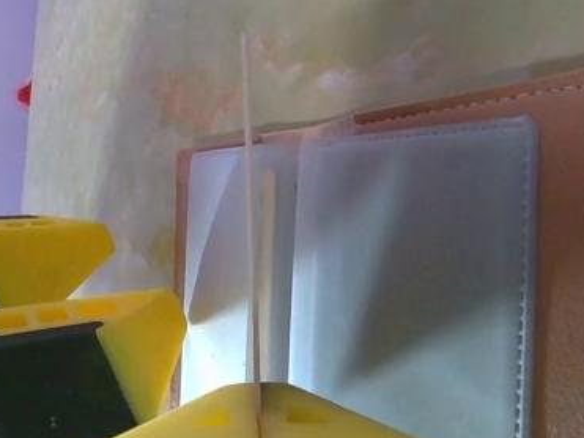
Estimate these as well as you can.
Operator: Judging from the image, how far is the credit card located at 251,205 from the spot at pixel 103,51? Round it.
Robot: Roughly 24 cm.
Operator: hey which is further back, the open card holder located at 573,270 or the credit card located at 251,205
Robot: The credit card.
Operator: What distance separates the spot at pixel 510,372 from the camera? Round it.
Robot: Roughly 10 cm.
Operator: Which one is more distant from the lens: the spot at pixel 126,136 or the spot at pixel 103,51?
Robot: The spot at pixel 103,51.
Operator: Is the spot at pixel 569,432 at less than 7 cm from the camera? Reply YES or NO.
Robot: NO.
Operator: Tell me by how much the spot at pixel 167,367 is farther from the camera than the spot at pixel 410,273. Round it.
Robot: Roughly 6 cm.
